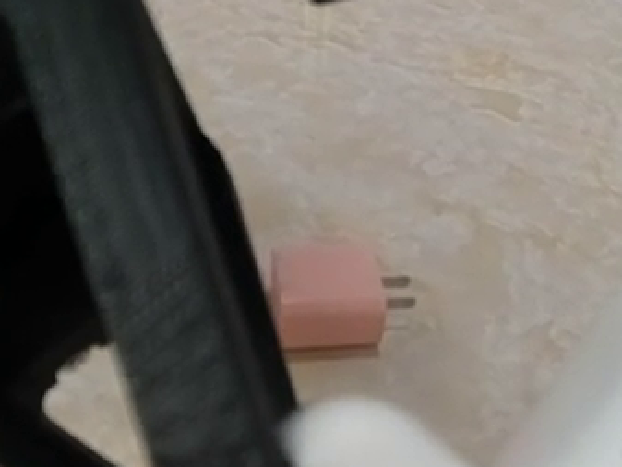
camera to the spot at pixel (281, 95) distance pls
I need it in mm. roughly 523 mm
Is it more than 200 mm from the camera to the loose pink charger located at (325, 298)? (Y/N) Y
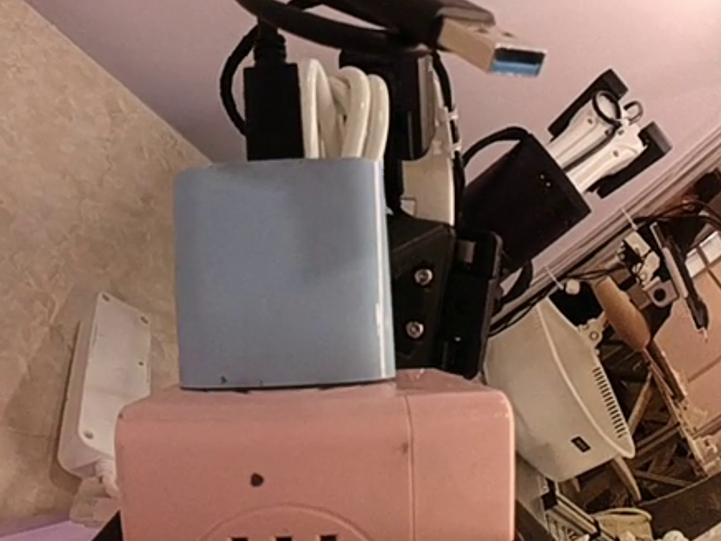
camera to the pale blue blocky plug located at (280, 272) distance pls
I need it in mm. roughly 95 mm
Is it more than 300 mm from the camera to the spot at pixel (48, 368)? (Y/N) Y
